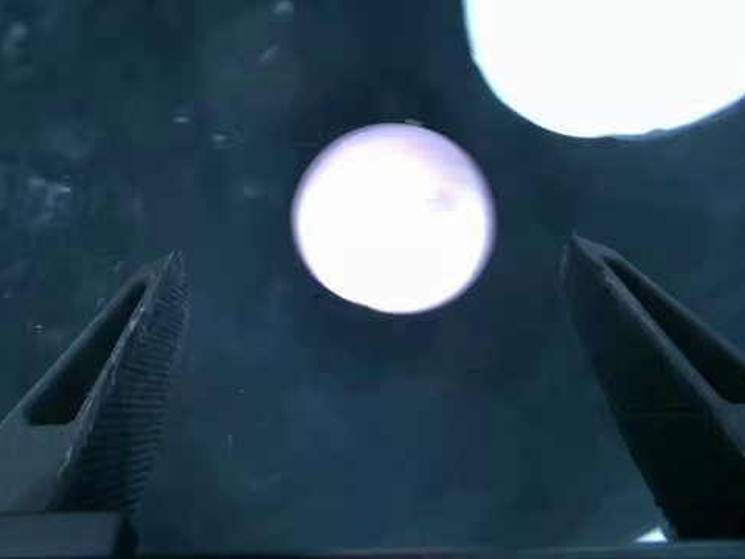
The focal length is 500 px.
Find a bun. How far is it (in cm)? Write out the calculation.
Position in the image: (393, 218)
Edge pixels: (306, 171), (484, 264)
Apparent size = √((484 - 306)² + (264 - 171)²) = 201 px
True size ≈ 7.2 cm
Depth = focal length · true size / apparent size = 500 · 7.2 / 201 = 17.9 cm
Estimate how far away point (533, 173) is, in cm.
20.9
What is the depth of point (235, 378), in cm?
22.1
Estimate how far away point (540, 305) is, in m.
0.233
